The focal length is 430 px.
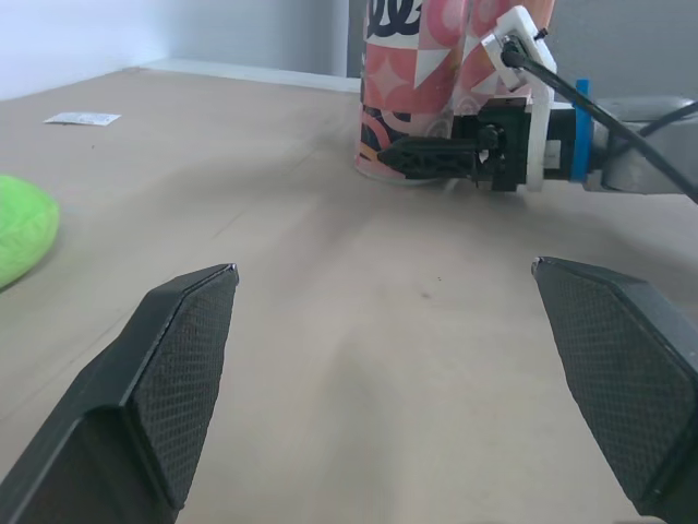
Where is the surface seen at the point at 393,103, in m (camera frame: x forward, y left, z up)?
(0.293, -0.029, 0.109)

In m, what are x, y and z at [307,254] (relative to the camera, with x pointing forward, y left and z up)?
(0.250, 0.025, 0.004)

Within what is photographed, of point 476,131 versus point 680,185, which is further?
point 476,131

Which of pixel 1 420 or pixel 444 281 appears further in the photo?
pixel 444 281

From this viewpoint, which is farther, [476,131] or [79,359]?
[476,131]

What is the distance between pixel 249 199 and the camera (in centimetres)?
30.8

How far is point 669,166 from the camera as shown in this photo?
0.725 ft

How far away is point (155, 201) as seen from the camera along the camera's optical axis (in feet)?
0.970

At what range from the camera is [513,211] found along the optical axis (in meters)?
0.305

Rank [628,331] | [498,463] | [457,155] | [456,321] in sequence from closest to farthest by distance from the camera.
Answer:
1. [628,331]
2. [498,463]
3. [456,321]
4. [457,155]

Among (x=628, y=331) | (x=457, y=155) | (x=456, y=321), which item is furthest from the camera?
(x=457, y=155)

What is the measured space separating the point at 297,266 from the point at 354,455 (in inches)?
4.56

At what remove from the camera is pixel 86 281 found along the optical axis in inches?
8.65

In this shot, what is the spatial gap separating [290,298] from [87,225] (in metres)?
0.148

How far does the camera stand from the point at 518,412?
0.165 meters

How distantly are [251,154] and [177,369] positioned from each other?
335mm

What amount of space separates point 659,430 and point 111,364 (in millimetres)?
79

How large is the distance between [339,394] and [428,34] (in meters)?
0.225

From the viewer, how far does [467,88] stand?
387 mm

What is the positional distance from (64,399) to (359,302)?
164 millimetres

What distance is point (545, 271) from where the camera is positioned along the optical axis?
0.099 meters

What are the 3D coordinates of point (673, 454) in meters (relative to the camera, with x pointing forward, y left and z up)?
(0.059, -0.045, -0.027)

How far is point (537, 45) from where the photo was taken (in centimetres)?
24.4
